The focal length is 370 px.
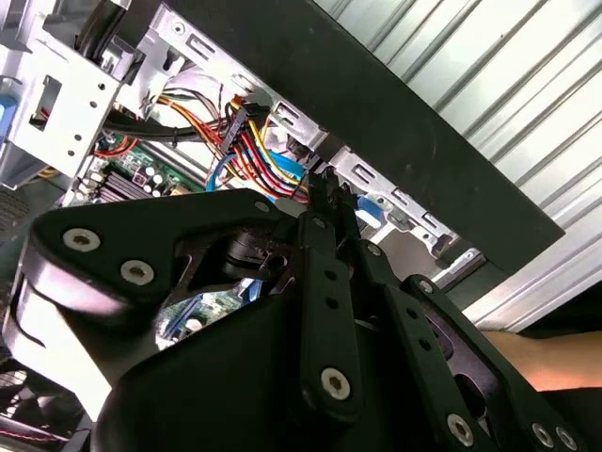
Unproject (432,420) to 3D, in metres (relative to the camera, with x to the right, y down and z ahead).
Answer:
(0.023, 0.034, 0.065)

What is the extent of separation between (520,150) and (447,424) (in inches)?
14.02

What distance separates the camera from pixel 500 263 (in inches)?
7.93

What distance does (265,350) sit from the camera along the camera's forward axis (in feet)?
0.239

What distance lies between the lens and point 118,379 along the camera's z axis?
58 mm

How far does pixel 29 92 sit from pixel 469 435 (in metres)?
0.212

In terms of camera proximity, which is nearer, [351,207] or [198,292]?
[198,292]

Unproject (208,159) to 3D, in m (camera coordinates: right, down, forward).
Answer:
(-0.086, -0.061, 0.352)

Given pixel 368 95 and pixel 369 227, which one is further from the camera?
pixel 369 227

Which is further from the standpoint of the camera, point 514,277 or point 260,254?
point 514,277

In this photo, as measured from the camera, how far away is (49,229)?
68mm

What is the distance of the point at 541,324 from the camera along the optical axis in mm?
473

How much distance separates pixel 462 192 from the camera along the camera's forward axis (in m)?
0.180

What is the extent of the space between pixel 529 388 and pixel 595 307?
0.523 m

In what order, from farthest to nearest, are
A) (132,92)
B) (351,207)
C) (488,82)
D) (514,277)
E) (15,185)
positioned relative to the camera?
(514,277) → (488,82) → (132,92) → (15,185) → (351,207)

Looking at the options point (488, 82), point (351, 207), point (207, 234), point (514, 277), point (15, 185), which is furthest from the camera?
point (514, 277)

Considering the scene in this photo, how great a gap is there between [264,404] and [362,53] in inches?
5.32

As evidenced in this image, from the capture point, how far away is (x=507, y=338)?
0.462m

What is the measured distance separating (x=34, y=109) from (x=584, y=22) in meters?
0.388

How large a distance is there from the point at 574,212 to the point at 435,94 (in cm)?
20.2

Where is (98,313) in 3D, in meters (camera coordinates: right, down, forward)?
(-0.036, 0.016, 0.067)

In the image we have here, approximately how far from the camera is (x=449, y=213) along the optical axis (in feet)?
0.612

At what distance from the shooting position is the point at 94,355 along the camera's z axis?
65mm
